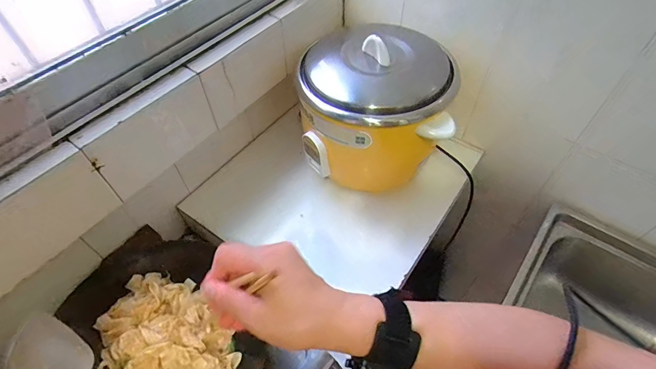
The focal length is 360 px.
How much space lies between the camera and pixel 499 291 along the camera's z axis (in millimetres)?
1126

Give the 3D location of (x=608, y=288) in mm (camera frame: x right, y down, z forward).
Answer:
(635, 234, 823)

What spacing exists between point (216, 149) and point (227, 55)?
249 mm

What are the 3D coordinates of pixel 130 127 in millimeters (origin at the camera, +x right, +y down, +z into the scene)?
(-354, -101, 654)

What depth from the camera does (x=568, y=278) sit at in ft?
2.85

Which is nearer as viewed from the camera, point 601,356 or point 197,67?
point 601,356

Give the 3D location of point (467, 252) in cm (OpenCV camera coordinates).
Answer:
(43.5, 21.4, 113.9)

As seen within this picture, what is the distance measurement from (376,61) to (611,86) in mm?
470

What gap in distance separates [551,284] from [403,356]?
2.604 ft

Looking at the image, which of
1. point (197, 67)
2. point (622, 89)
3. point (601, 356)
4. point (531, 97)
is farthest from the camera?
point (531, 97)

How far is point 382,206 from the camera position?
83.8 centimetres

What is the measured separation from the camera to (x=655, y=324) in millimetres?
792

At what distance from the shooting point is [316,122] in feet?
2.12

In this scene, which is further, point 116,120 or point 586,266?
point 586,266

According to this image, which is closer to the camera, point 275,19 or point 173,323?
point 173,323

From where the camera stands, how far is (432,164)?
2.728 ft

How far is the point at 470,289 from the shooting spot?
3.802ft

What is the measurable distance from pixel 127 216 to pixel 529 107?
848 mm

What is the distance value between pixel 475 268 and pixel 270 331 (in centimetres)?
101.2

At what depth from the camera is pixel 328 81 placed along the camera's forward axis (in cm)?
84.8

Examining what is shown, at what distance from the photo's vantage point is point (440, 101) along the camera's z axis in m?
0.64

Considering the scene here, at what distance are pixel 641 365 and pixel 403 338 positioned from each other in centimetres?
16.1

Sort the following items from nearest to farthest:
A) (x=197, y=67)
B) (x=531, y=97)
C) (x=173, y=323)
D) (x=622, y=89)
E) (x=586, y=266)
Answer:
(x=173, y=323) → (x=197, y=67) → (x=622, y=89) → (x=531, y=97) → (x=586, y=266)
